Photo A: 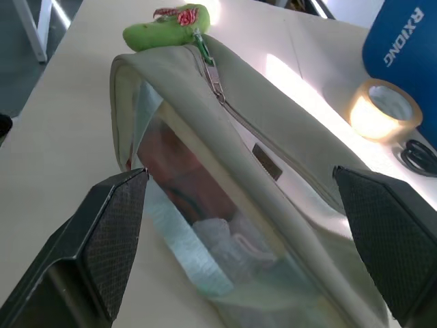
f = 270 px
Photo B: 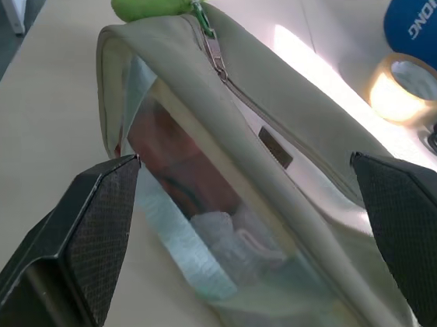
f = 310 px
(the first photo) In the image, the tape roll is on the right.
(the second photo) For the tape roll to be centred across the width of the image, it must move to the left.
